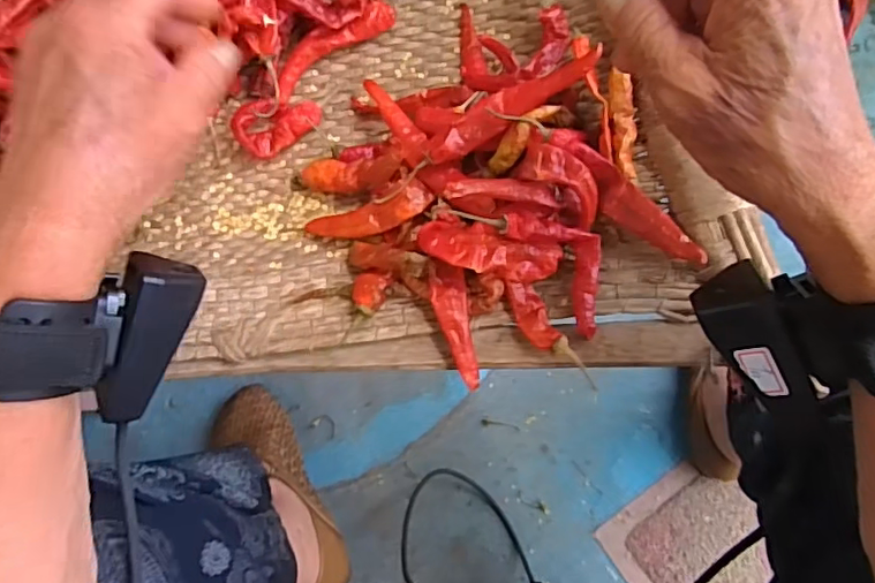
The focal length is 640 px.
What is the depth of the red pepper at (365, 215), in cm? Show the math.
Edges: (309, 236), (424, 185)
Actual size ≈ 6.9 cm
Apparent size = √((424 - 309)² + (236 - 185)²) = 126 px
Depth = focal length × actual size / apparent size = 640 × 6.9 / 126 = 35.0 cm
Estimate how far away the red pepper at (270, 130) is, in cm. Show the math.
Edges: (230, 124), (319, 124)
Actual size ≈ 5.3 cm
Apparent size = 319 - 230 = 89 px
Depth = focal length × actual size / apparent size = 640 × 5.3 / 89 = 38.1 cm
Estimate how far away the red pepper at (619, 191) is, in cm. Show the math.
Edges: (551, 129), (700, 268)
Actual size ≈ 10.7 cm
Apparent size = √((700 - 551)² + (268 - 129)²) = 204 px
Depth = focal length × actual size / apparent size = 640 × 10.7 / 204 = 33.6 cm
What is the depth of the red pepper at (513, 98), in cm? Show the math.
Edges: (430, 164), (600, 46)
Actual size ≈ 10.9 cm
Apparent size = √((600 - 430)² + (164 - 46)²) = 207 px
Depth = focal length × actual size / apparent size = 640 × 10.9 / 207 = 33.7 cm
